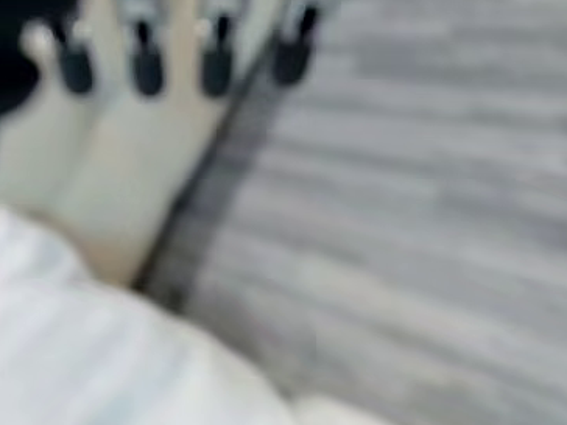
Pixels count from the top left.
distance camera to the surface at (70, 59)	14.2 cm.
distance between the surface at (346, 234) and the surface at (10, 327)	34.7 cm.
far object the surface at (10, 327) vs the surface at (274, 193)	The surface at (274, 193).
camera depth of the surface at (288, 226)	58.3 cm.
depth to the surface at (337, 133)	61.1 cm.
